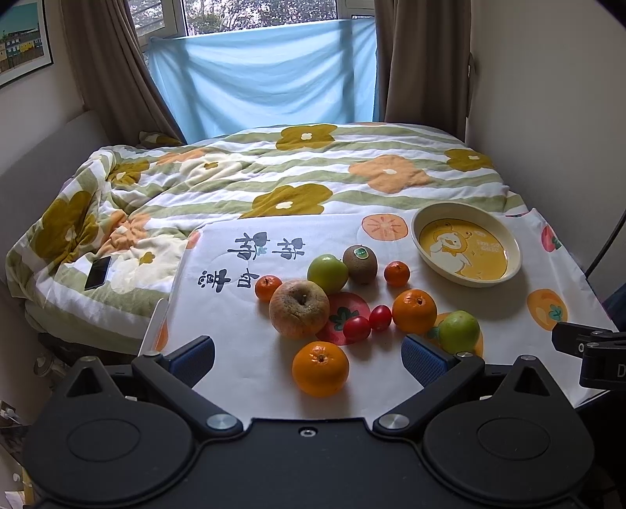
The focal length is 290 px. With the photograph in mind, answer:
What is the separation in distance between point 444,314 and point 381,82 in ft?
4.790

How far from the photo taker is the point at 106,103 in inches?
47.55

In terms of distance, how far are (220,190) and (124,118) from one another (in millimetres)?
1072

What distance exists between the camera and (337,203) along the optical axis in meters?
0.844

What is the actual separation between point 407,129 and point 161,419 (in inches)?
56.30

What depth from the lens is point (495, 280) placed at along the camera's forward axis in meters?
0.349

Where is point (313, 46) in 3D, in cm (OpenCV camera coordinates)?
(3.0, -122.4, 124.0)

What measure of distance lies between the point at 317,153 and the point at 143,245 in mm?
746

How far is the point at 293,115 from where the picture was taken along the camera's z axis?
1.532 meters

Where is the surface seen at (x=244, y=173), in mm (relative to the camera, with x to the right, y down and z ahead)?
(-244, -379, 1070)

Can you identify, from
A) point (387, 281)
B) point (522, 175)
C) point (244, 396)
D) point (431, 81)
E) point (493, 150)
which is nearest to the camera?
point (244, 396)

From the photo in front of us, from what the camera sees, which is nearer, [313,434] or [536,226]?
[313,434]

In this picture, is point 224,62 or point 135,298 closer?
point 135,298

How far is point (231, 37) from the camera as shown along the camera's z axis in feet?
3.833

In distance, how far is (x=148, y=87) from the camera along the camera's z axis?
1.236 metres

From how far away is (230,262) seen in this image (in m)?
0.464

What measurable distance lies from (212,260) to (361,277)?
0.245 m

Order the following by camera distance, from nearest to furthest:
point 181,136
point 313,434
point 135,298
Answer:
1. point 313,434
2. point 135,298
3. point 181,136

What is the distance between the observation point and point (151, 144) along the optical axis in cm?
145.4

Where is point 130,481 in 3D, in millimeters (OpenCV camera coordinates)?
(-33, 39, 36)

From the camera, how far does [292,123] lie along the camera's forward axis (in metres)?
1.562

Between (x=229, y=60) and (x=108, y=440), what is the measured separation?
1.765 m

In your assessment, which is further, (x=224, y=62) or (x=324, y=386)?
(x=224, y=62)
